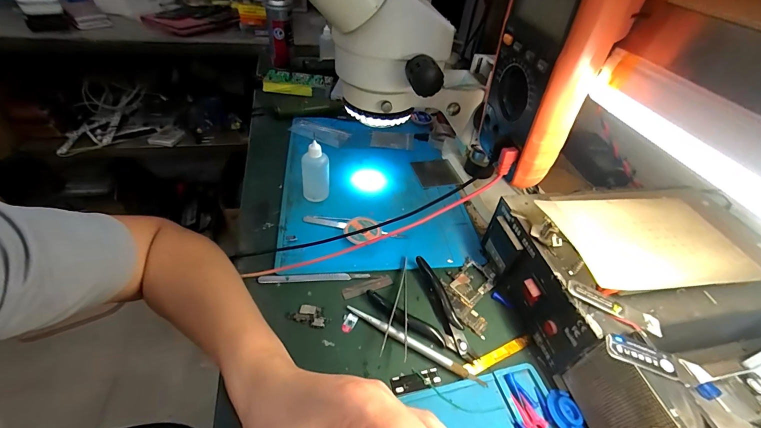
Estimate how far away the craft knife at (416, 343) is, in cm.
32.3
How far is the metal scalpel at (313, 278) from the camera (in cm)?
37.3
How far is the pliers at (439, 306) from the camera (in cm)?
34.7
